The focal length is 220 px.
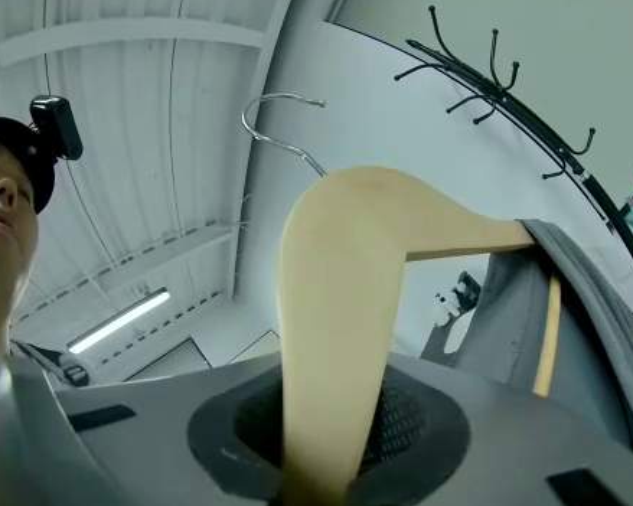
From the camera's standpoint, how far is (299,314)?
0.074m

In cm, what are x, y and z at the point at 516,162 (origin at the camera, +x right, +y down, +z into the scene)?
(86.5, -38.2, 67.7)

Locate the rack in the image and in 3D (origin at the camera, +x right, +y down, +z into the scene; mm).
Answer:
[516,116], at (647, -436, 461)

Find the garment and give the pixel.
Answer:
(587,317)

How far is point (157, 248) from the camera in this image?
6.513 feet

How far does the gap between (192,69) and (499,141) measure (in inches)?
70.80

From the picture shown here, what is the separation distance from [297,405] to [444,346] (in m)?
1.195

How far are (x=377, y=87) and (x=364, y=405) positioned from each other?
1.310 meters

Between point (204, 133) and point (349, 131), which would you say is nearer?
point (349, 131)

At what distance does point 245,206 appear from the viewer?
232.7 centimetres

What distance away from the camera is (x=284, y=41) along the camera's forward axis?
44.32 inches

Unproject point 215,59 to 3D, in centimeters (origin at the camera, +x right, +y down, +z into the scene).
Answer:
(-70.1, -127.6, 108.0)

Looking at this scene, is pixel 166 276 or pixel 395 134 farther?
pixel 166 276

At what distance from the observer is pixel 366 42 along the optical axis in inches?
33.32

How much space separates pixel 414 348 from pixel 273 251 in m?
1.639

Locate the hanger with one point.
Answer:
(342, 258)

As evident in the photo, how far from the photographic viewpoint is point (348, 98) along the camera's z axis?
1.074 metres

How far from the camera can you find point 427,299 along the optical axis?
4.202ft

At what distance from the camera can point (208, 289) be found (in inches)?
131.58

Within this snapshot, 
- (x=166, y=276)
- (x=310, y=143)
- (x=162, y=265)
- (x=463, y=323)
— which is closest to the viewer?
(x=463, y=323)
